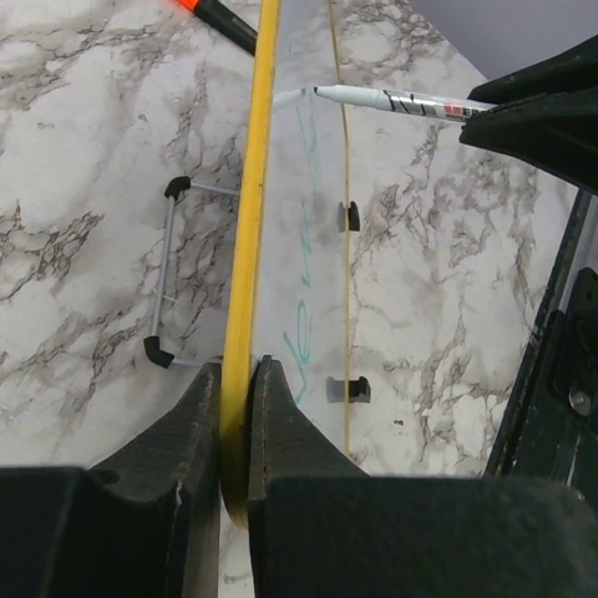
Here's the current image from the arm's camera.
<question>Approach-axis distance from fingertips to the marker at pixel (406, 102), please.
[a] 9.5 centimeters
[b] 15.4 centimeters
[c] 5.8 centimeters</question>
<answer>b</answer>
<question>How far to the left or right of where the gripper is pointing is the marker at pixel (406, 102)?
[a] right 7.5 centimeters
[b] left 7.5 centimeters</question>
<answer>a</answer>
